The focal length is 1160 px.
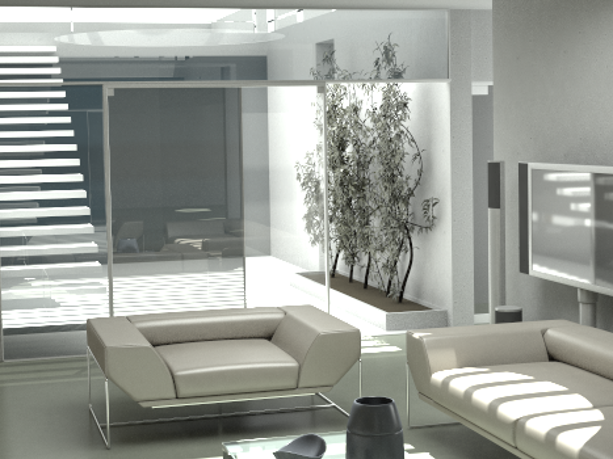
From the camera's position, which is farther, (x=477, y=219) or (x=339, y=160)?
(x=339, y=160)

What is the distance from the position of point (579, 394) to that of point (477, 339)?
37.0 inches

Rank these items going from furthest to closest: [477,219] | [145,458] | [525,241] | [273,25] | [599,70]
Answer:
[477,219]
[273,25]
[525,241]
[599,70]
[145,458]

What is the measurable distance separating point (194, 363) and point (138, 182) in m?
2.78

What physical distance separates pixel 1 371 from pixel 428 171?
13.3ft

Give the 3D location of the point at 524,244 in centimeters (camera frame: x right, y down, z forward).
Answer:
(150, 10, 807)

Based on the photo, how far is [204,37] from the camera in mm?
9121

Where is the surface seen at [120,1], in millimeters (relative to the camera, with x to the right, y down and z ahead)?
(-1391, -1700, 8615)

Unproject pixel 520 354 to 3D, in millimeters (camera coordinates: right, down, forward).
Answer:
(1191, 696, 6528)

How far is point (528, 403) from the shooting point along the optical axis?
5531 mm

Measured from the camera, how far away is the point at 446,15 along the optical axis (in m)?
9.68

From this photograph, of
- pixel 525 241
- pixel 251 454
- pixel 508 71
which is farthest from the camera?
pixel 508 71

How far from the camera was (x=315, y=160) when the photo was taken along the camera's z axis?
9.42 meters

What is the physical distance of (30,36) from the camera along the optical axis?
8.75 metres

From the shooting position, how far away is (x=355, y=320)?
10443 millimetres

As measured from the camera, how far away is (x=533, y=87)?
831 centimetres

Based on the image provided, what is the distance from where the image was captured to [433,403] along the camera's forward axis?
6.32 meters

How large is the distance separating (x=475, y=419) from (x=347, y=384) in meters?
2.21

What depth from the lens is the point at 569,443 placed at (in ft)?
16.1

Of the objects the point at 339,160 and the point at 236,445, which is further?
the point at 339,160

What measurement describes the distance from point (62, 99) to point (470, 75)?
3394 millimetres

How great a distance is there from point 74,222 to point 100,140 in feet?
2.16

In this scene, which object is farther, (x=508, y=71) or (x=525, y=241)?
(x=508, y=71)
